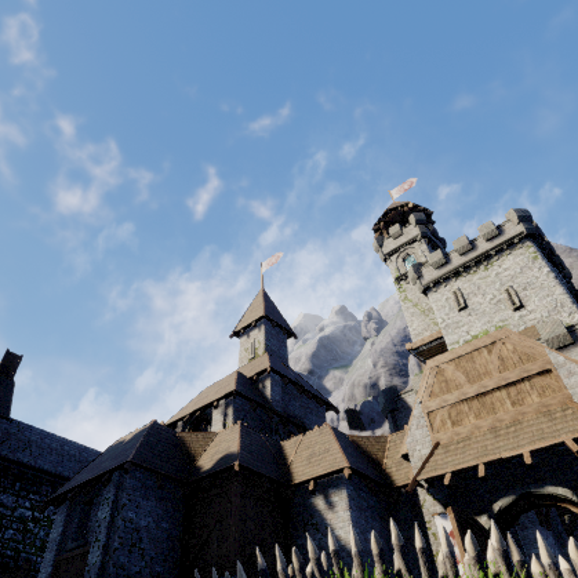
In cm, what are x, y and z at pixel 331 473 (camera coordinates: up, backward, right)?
(-727, -1787, 154)

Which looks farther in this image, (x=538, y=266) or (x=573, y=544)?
(x=538, y=266)

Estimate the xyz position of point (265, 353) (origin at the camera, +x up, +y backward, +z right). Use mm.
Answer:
(-4764, -32538, -1921)

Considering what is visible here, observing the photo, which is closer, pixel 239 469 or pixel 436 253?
pixel 239 469

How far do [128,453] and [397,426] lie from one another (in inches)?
873

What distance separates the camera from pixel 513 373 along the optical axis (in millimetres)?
15924

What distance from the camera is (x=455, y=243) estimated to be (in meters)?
45.6

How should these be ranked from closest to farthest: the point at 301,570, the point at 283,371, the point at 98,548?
the point at 301,570
the point at 98,548
the point at 283,371

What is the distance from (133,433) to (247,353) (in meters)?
15.9

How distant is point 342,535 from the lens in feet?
55.0

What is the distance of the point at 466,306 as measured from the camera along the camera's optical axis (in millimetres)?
42276

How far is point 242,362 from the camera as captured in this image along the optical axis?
36.4 meters

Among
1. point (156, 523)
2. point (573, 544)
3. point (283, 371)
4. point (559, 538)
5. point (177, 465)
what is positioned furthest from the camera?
point (283, 371)

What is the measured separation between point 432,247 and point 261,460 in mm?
40820

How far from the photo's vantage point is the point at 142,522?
16511 millimetres

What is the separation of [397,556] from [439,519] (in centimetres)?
569

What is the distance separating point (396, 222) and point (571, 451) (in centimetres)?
4957

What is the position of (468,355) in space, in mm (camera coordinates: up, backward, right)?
(-2436, -17380, 6442)

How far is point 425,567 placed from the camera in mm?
9619

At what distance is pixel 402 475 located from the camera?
19.5 meters

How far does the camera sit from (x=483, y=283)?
1675 inches

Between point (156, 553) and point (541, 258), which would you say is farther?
point (541, 258)

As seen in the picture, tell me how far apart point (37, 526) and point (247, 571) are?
1916 centimetres
